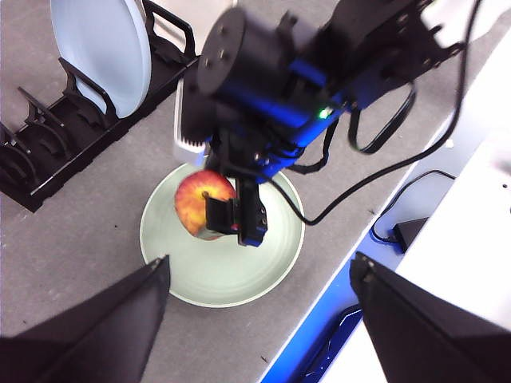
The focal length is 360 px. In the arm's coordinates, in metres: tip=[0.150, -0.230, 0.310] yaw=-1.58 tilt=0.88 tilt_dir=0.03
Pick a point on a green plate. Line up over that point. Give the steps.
Green plate: at (219, 273)
Where the gripper would land: (276, 354)
Error right in the picture ≈ -0.067 m
Error up in the picture ≈ 0.088 m
Picture right, in the arm's axes = (cos(yaw), sin(yaw)) = (cos(-1.58), sin(-1.58)) = (-0.009, -1.000)
Picture up, in the arm's axes = (-sin(yaw), cos(yaw)) = (1.000, -0.009)
Move = error right × picture right + error up × picture up = -0.067 × (-0.009, -1.000) + 0.088 × (1.000, -0.009) = (0.089, 0.066) m
New position = tip + move = (0.150, -0.230) + (0.089, 0.066) = (0.239, -0.164) m
Length of the move = √(0.089² + 0.066²) = 0.111 m
Lined up already (within 0.02 m)? 0.111 ≥ 0.02, so no
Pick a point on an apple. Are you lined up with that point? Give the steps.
Apple: at (203, 183)
Where the gripper would land: (276, 354)
Error right in the picture ≈ -0.057 m
Error up in the picture ≈ 0.120 m
Picture right, in the arm's axes = (cos(yaw), sin(yaw)) = (cos(-1.58), sin(-1.58)) = (-0.009, -1.000)
Picture up, in the arm's axes = (-sin(yaw), cos(yaw)) = (1.000, -0.009)
Move = error right × picture right + error up × picture up = -0.057 × (-0.009, -1.000) + 0.120 × (1.000, -0.009) = (0.121, 0.056) m
New position = tip + move = (0.150, -0.230) + (0.121, 0.056) = (0.271, -0.174) m
Length of the move = √(0.121² + 0.056²) = 0.133 m
Lined up (within 0.02 m)? 0.133 ≥ 0.02, so no
